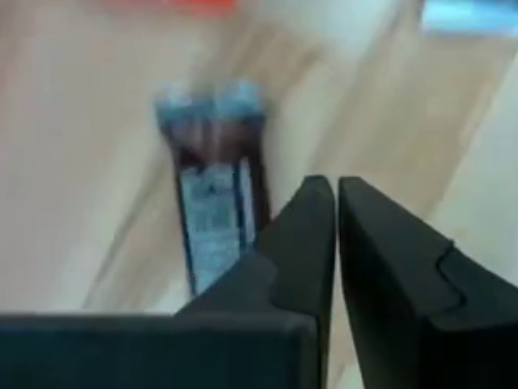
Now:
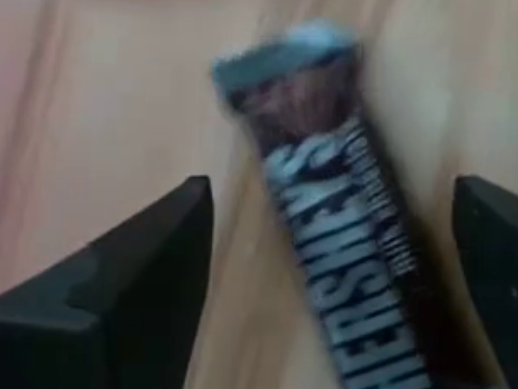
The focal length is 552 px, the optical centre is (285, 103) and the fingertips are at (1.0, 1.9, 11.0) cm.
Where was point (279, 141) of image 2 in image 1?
[190, 161]
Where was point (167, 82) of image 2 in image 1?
[110, 92]
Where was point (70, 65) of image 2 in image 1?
[29, 54]
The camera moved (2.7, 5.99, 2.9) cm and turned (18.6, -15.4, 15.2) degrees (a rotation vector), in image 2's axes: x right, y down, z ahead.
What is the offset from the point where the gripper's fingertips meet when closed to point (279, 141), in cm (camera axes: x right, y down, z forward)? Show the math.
Same point in image 1: (190, 161)
Lens distortion: small
Corrected for the turn = (190, 161) rotated by (-18.6, 15.4, -15.2) degrees = (383, 359)
Shift in y = 359 − 141 = 218 px
Pixels from centre = 359 − 103 = 256 px
Depth = (focal length × move down − pixels from centre × move ahead) / shift = (552 × 5.99 − 256 × 2.9) / 218 = (3306.48 − 742.4) / 218 = 2564.08 / 218 = 11.8 cm
Right of the camera = (x − centre x) × depth / focal length = (279 − 285) × 11.8 / 552 = -0.1 cm
Down from the camera = (y − centre y) × depth / focal length = (141 − 103) × 11.8 / 552 = 0.8 cm
From the fingertips = (right, down, depth) − fingertips = (-0.1, 0.8, 11.8) − (1.0, 1.9, 11.0) = (-1.1, -1.1, 0.8) cm
Would closing now pinch that exact spot? maybe
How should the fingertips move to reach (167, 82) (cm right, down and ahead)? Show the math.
Same point in image 1: (110, 92)
Lens distortion: small
Corrected for the turn = (110, 92) rotated by (-18.6, 15.4, -15.2) degrees = (285, 300)
Shift in y = 300 − 82 = 218 px
Pixels from centre = 300 − 103 = 197 px
Depth = (focal length × move down − pixels from centre × move ahead) / shift = (552 × 5.99 − 197 × 2.9) / 218 = (3306.48 − 571.3) / 218 = 2735.18 / 218 = 12.5 cm
Right of the camera = (x − centre x) × depth / focal length = (167 − 285) × 12.5 / 552 = -2.7 cm
Down from the camera = (y − centre y) × depth / focal length = (82 − 103) × 12.5 / 552 = -0.5 cm
From the fingertips = (right, down, depth) − fingertips = (-2.7, -0.5, 12.5) − (1.0, 1.9, 11.0) = (-3.7, -2.4, 1.5) cm
Would closing now pinch that exact spot? no
